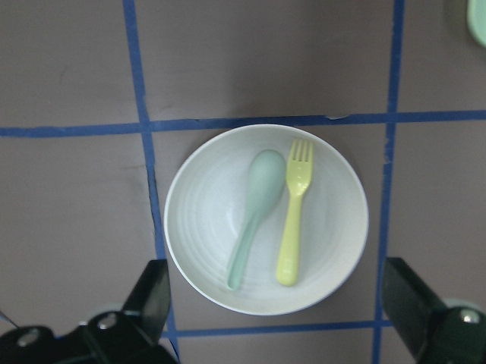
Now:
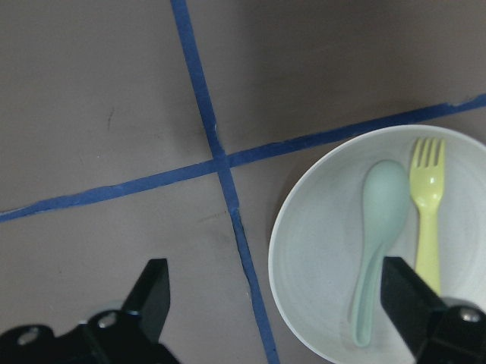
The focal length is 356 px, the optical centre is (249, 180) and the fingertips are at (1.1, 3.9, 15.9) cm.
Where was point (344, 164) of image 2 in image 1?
[238, 147]
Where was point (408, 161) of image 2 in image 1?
[287, 154]
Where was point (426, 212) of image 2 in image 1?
[294, 196]
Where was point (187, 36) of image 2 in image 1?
[131, 23]
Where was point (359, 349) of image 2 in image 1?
[229, 292]
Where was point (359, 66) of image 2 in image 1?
[260, 73]
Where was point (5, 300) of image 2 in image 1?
out of view
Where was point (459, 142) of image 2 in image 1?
[324, 147]
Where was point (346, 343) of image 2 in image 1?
[221, 286]
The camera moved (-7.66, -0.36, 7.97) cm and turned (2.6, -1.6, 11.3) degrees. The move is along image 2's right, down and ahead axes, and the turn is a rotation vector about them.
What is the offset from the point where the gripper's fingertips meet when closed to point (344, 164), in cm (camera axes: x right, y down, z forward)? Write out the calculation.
In image 1: (238, 147)
Lens distortion: small
Corrected for the turn = (238, 147) rotated by (-2.6, 1.6, -11.3) degrees = (243, 165)
Shift in x = 243 - 344 = -101 px
Pixels from centre = 243 - 249 = -6 px
Depth = (focal length · move right - pixels from centre · move ahead) / shift = (356 · (-7.66) - (-6) · 7.97) / (-101) = (-2726.96 - (-47.82)) / (-101) = -2679.14 / (-101) = 26.5 cm
Right of the camera = (x - centre x) · depth / focal length = (344 - 249) · 26.5 / 356 = 7.1 cm
Down from the camera = (y - centre y) · depth / focal length = (164 - 180) · 26.5 / 356 = -1.2 cm
Offset = (right, down, depth) - fingertips = (7.1, -1.2, 26.5) - (1.1, 3.9, 15.9) = (6.0, -5.1, 10.6) cm
If I closed now, would that point be between the fingertips? no
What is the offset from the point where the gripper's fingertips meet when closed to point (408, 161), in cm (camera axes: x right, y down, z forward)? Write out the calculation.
In image 1: (287, 154)
Lens distortion: small
Corrected for the turn = (287, 154) rotated by (-2.6, 1.6, -11.3) degrees = (293, 162)
Shift in x = 293 - 408 = -115 px
Pixels from centre = 293 - 249 = 44 px
Depth = (focal length · move right - pixels from centre · move ahead) / shift = (356 · (-7.66) - 44 · 7.97) / (-115) = (-2726.96 - 350.68) / (-115) = -3077.64 / (-115) = 26.8 cm
Right of the camera = (x - centre x) · depth / focal length = (408 - 249) · 26.8 / 356 = 12.0 cm
Down from the camera = (y - centre y) · depth / focal length = (161 - 180) · 26.8 / 356 = -1.4 cm
Offset = (right, down, depth) - fingertips = (12.0, -1.4, 26.8) - (1.1, 3.9, 15.9) = (10.9, -5.3, 10.9) cm
If I closed now, would that point be between the fingertips? no
